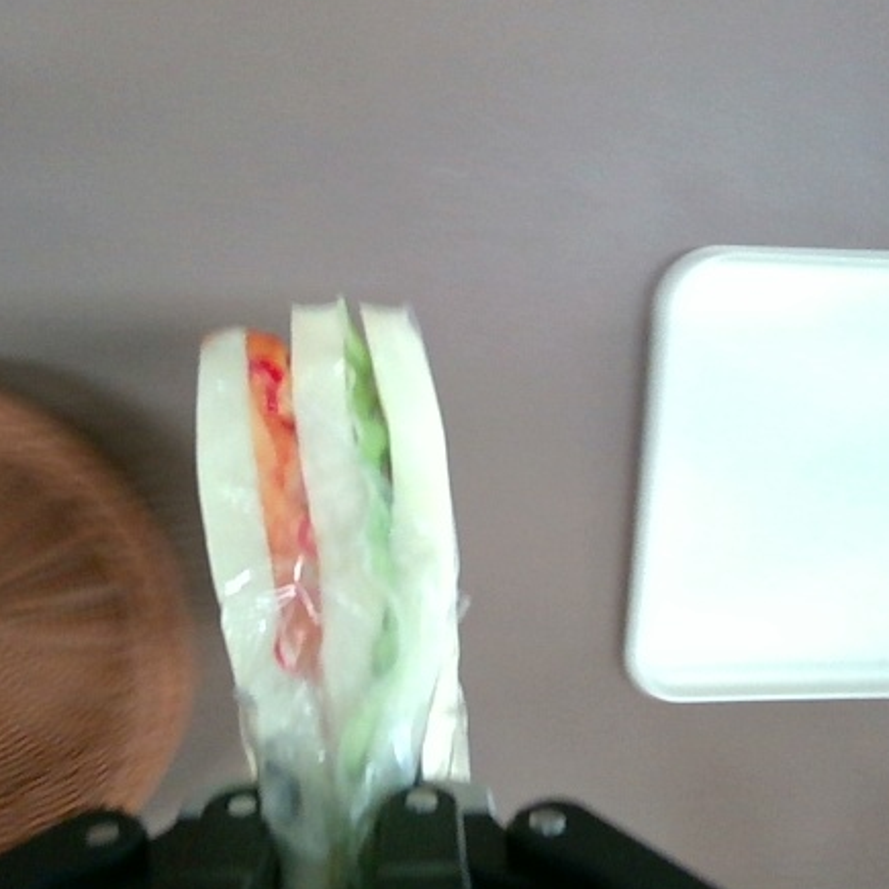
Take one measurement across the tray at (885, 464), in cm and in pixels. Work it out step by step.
Actual size ≈ 27.4 cm
Edges: (866, 252), (866, 697)
Size in pixels = 697 - 252 = 445 px
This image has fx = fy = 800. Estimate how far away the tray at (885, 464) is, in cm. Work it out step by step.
Distance = focal length × actual size / size in pixels = 800 × 27.4 / 445 = 49.3 cm
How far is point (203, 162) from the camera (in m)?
0.400
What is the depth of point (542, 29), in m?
0.402
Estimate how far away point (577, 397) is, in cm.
44.2
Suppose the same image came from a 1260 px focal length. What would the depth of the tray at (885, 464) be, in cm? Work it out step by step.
Distance = focal length × actual size / size in pixels = 1260 × 27.4 / 445 = 77.6 cm
